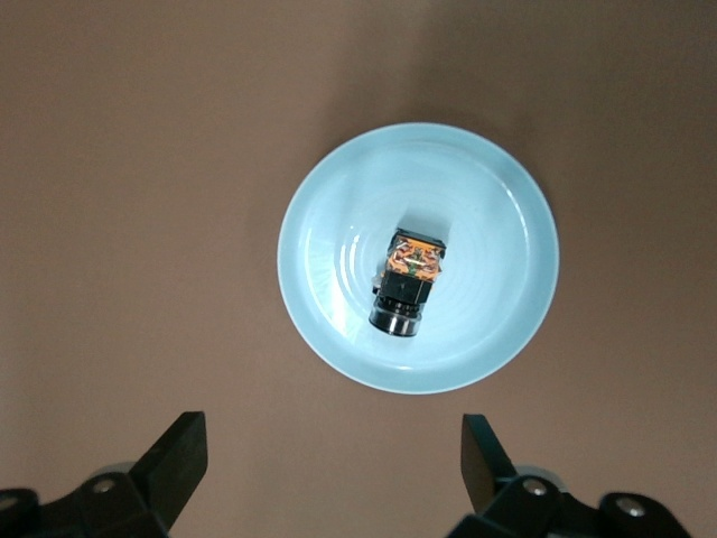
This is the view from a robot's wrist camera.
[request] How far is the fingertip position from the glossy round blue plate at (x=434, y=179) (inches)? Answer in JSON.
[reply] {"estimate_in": 7.2}
